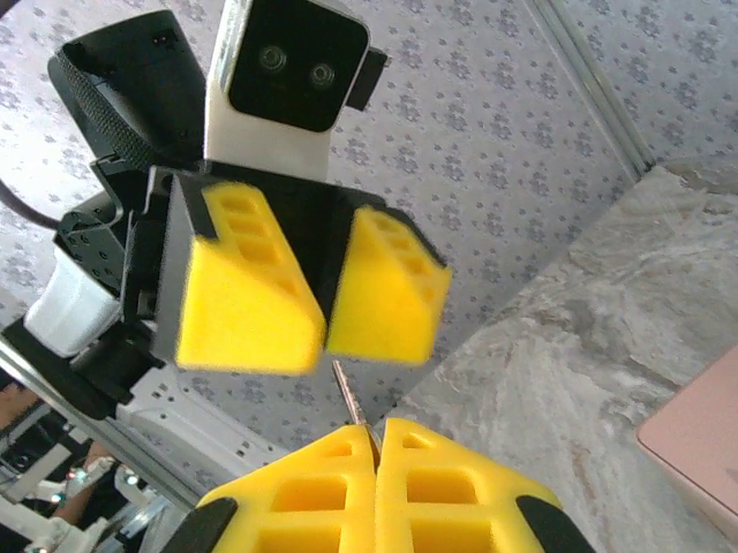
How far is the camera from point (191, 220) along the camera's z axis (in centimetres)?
11.5

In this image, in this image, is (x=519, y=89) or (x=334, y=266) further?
(x=519, y=89)

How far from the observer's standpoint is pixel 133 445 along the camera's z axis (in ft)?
2.241

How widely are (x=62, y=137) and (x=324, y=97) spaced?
68.5 cm

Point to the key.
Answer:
(352, 399)

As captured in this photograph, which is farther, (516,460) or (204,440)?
(516,460)

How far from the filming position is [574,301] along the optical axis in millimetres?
653

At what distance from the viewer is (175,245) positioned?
0.409 ft

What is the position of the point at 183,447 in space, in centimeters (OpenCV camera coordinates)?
(-19.0, 17.4, 45.6)

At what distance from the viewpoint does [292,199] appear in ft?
0.568

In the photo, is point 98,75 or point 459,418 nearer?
point 98,75

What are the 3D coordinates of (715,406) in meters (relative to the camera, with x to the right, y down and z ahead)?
(0.241, 0.090, 0.311)

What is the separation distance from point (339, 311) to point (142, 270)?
74mm

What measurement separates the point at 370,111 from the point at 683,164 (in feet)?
1.732

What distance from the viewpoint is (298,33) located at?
0.149m

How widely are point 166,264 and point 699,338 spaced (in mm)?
527

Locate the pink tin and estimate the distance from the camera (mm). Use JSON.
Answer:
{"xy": [697, 442], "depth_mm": 300}

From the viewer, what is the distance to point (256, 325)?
0.108m

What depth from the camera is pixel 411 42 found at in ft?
2.463
